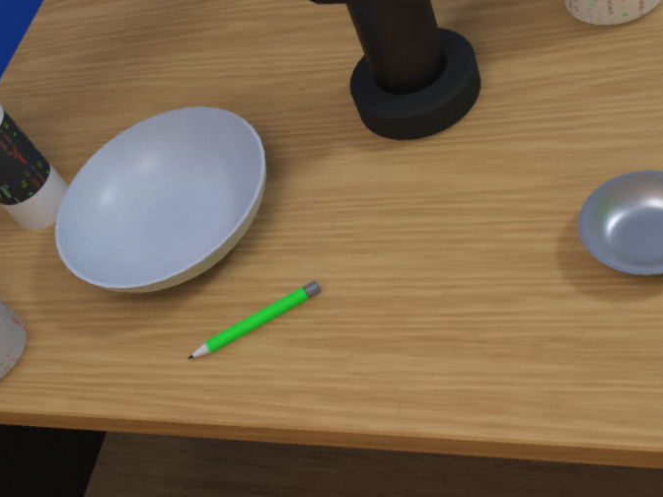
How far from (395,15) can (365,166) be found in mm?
135

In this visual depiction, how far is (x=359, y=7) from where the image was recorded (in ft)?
2.18

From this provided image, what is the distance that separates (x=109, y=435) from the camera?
5.586 feet

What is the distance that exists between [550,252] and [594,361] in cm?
9.4

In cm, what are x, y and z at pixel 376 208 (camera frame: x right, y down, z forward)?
(3.7, -3.3, 71.1)

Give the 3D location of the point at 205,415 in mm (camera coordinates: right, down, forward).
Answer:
(-94, 125, 643)

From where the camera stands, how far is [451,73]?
0.72 metres

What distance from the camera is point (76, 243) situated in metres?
0.75

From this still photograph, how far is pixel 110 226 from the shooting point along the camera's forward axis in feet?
2.55

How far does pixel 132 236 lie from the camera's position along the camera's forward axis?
774mm

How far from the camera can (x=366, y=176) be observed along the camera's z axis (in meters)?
0.73

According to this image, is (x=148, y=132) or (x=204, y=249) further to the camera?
(x=148, y=132)

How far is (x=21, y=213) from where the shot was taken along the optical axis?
0.81 m

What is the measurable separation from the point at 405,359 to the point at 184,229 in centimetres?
24.9

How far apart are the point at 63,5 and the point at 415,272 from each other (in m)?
0.65
